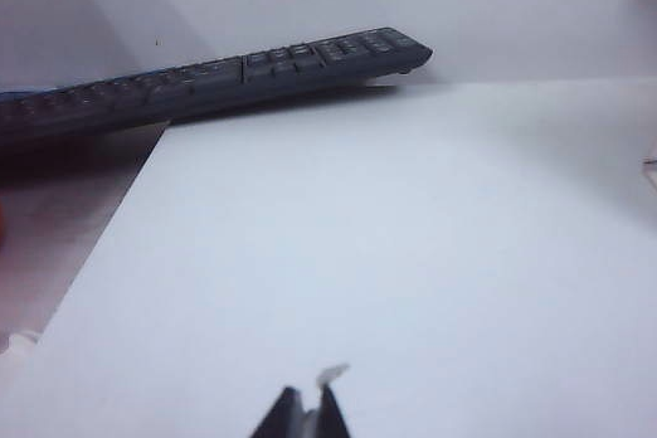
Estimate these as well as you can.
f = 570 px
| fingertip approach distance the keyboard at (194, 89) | 34.4 centimetres |
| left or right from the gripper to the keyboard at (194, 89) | left |
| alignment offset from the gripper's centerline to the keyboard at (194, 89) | 12.4 centimetres to the left, 7.2 centimetres down |
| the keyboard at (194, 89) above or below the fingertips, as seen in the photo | above |
